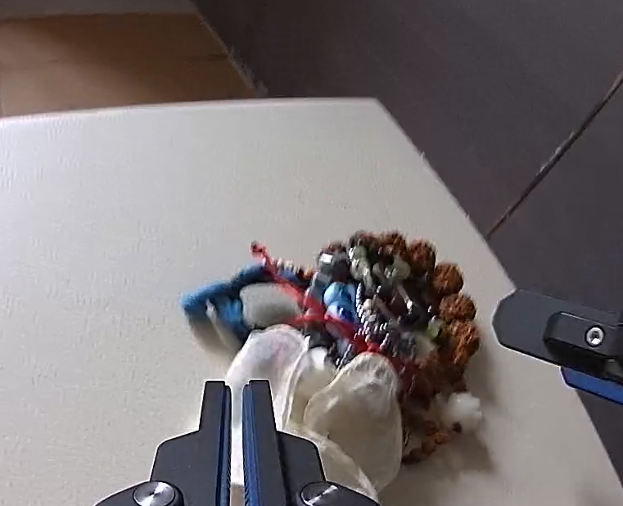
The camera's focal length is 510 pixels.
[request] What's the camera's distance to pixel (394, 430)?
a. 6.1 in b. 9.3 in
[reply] a. 6.1 in
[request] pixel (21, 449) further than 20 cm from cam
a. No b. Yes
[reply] a. No
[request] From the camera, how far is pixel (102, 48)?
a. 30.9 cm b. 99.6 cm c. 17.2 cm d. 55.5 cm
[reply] b. 99.6 cm
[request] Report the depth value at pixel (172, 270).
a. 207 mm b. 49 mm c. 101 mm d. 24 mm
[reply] a. 207 mm
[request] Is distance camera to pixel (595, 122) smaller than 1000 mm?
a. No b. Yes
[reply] b. Yes
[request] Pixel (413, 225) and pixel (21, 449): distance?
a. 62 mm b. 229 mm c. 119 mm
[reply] b. 229 mm
